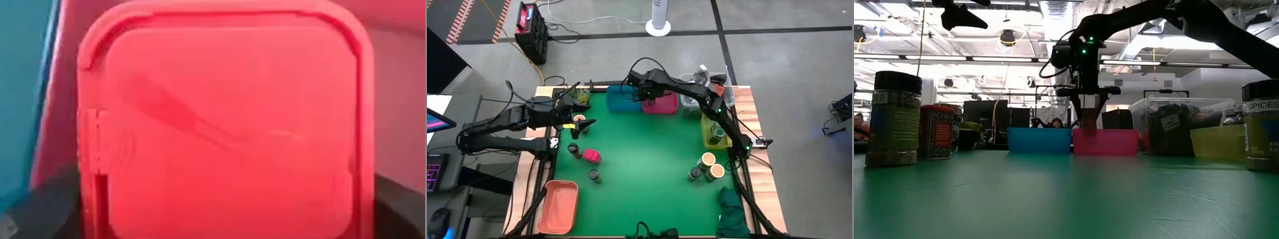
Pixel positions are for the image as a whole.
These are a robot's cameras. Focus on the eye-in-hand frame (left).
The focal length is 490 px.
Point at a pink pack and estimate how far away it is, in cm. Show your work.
Pixel: (223, 154)
Opposite edges: (81, 177), (374, 177)
Size in the image = 374 - 81 = 293 px
True size ~ 4.6 cm
Depth = focal length * true size / size in the image = 490 * 4.6 / 293 = 7.7 cm
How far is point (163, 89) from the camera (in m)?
0.077
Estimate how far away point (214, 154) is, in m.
0.076
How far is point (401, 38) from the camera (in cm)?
21.9
